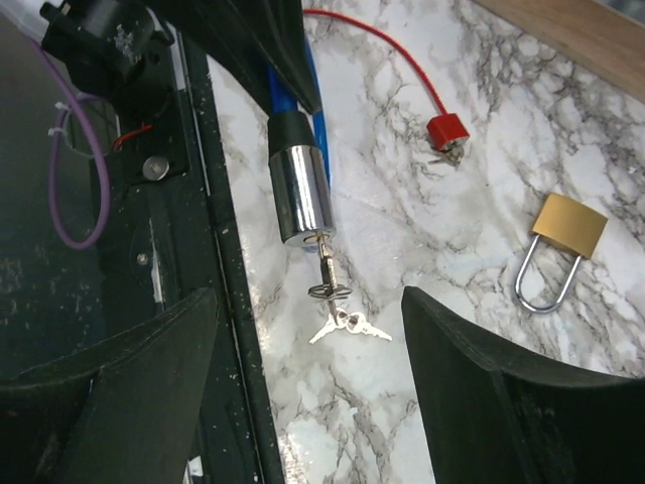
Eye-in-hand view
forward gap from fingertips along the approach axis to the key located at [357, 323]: 10.2 centimeters
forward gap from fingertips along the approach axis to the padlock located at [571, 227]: 16.5 centimeters
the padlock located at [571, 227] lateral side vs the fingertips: right
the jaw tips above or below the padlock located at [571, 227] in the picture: below
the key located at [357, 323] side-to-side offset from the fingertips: 3.7 centimeters right
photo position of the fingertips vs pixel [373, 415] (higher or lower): higher
